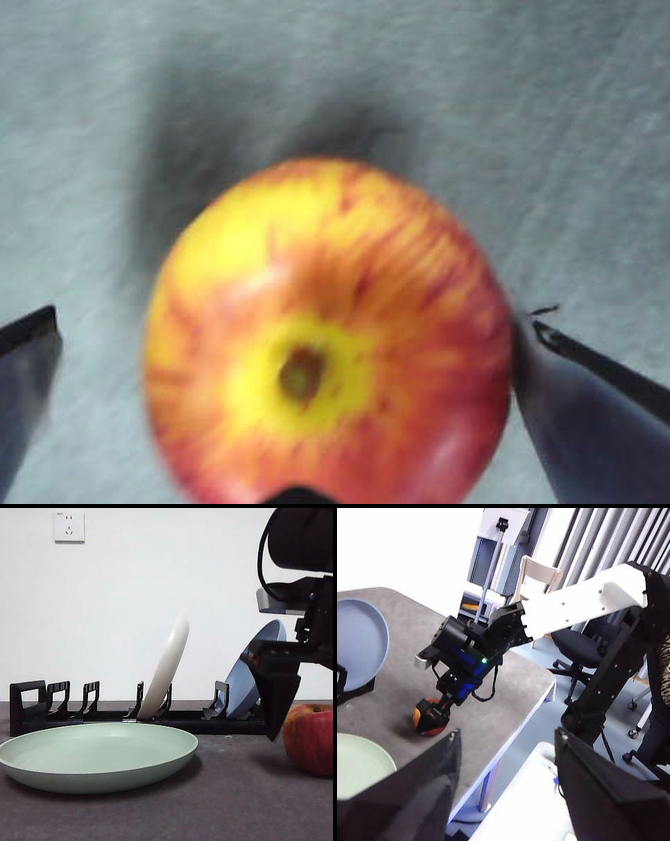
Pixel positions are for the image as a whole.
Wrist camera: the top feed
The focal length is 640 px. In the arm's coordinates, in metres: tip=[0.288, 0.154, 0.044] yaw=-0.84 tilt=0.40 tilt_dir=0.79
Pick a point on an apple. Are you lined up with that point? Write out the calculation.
Apple: pixel (326, 353)
Spot straight below the gripper: (287, 325)
Offset right in the picture ~ 0.007 m
Offset up in the picture ~ 0.000 m
Picture right, in the arm's axes = (cos(yaw), sin(yaw)) = (cos(-0.84), sin(-0.84)) = (0.667, -0.745)
Picture up, in the arm's axes = (-sin(yaw), cos(yaw)) = (0.745, 0.667)
Move = offset right * picture right + offset up * picture up = 0.007 * (0.667, -0.745) + 0.000 * (0.745, 0.667) = (0.005, -0.005) m
New position = tip + move = (0.288, 0.154) + (0.005, -0.005) = (0.293, 0.149) m
Length of the move = sqrt(0.005**2 + (-0.005)**2) = 0.007 m
Lined up (within 0.02 m)? 0.007 < 0.02, so yes
